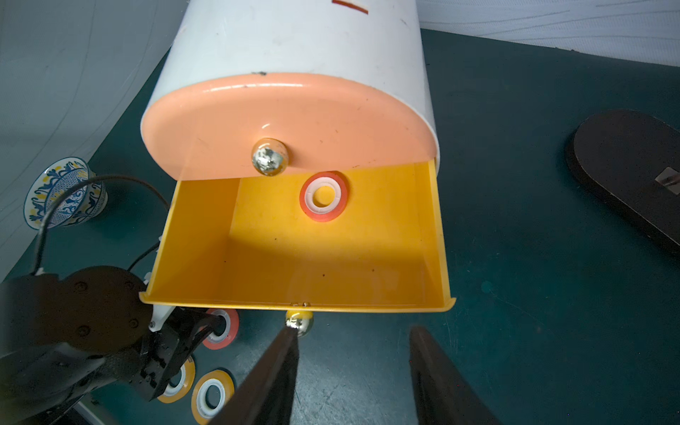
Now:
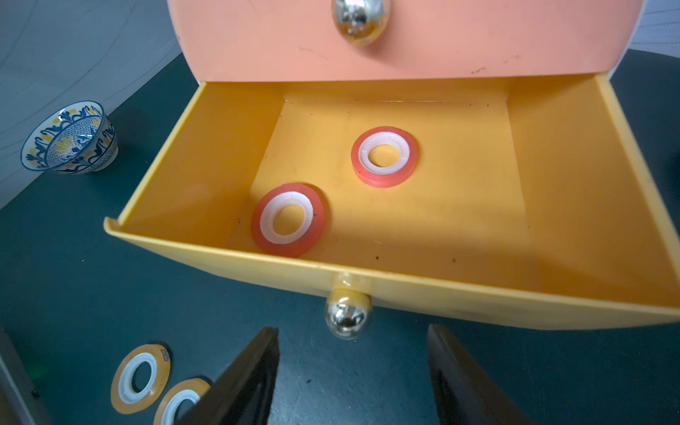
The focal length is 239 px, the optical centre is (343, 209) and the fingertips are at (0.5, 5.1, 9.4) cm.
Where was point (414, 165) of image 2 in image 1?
[346, 201]
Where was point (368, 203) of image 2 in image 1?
[315, 235]
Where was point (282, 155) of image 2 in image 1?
[249, 202]
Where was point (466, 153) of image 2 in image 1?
[379, 189]
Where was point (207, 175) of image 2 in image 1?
[194, 241]
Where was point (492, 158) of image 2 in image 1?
[397, 191]
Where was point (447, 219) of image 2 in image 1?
[369, 241]
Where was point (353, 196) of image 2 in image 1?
[304, 230]
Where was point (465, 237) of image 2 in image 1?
[379, 254]
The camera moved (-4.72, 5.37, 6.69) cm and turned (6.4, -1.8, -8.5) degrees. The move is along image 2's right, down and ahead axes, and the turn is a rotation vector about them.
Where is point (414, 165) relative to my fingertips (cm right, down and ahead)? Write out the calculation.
In image 1: (346, 201)
Lens distortion: small
With the camera's turn undone = (346, 201) rotated by (-6.4, 1.8, 8.5) degrees = (353, 229)
Shift in y = 229 - 165 = 64 px
Pixels from centre = 229 - 209 = 20 px
Depth = (focal length · move down - pixels from centre · move ahead) / shift = (239 · 5.37 - 20 · 6.69) / 64 = (1283.43 - 133.8) / 64 = 1149.63 / 64 = 18.0 cm
Right of the camera ≈ 5.3 cm
Down from the camera ≈ -3.0 cm
From the fingertips = (right, down, depth) - fingertips = (5.3, -3.0, 18.0) - (0.5, 5.1, 9.4) = (4.8, -8.1, 8.6) cm
Between the fingers? no
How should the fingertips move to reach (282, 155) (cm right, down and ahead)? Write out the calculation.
In image 1: (249, 202)
Lens distortion: small
With the camera's turn undone = (249, 202) rotated by (-6.4, 1.8, 8.5) degrees = (258, 215)
Shift in y = 215 - 155 = 60 px
Pixels from centre = 215 - 209 = 6 px
Depth = (focal length · move down - pixels from centre · move ahead) / shift = (239 · 5.37 - 6 · 6.69) / 60 = (1283.43 - 40.14) / 60 = 1243.29 / 60 = 20.7 cm
Right of the camera ≈ -5.3 cm
Down from the camera ≈ -4.4 cm
From the fingertips = (right, down, depth) - fingertips = (-5.3, -4.4, 20.7) - (0.5, 5.1, 9.4) = (-5.8, -9.5, 11.3) cm
Between the fingers? no
